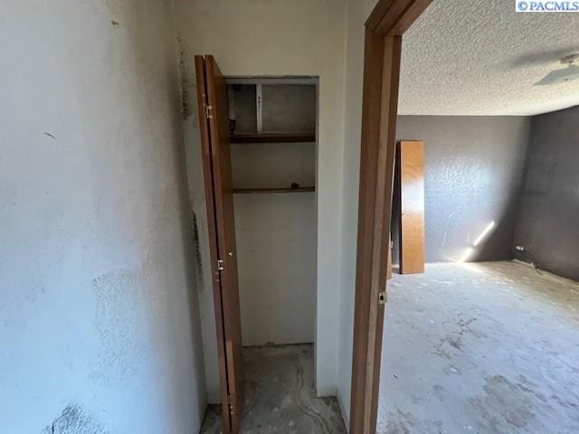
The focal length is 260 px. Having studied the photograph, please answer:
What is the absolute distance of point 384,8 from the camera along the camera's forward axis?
944mm

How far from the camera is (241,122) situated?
2.03 m

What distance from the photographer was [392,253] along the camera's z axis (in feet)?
13.9

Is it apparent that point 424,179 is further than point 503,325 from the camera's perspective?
Yes

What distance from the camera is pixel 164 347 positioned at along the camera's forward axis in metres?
1.20

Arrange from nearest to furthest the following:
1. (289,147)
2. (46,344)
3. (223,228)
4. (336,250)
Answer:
(46,344)
(223,228)
(336,250)
(289,147)

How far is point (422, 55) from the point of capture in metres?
1.99

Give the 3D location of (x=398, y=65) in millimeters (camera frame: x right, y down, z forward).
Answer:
(446, -620, 1083)

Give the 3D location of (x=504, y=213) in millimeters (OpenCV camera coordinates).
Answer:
(3653, -54, 4500)

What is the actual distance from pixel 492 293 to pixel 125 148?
170 inches

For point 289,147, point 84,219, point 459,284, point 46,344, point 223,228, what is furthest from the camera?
point 459,284

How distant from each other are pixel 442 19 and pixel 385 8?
921 mm

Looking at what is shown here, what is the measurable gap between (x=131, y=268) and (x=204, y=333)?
0.99m

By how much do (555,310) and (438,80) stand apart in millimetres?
2919

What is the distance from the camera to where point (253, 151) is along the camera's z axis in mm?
2090

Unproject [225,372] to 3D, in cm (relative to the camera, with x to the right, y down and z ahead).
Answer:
(-35, 86, 147)

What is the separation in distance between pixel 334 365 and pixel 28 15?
2.13 metres

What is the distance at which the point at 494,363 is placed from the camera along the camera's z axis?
2211 millimetres

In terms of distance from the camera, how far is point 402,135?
4.12 meters

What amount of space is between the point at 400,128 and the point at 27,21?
433 centimetres

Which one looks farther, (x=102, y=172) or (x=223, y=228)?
(x=223, y=228)

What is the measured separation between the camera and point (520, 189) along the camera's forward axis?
4.45 m

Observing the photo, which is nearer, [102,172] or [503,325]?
[102,172]
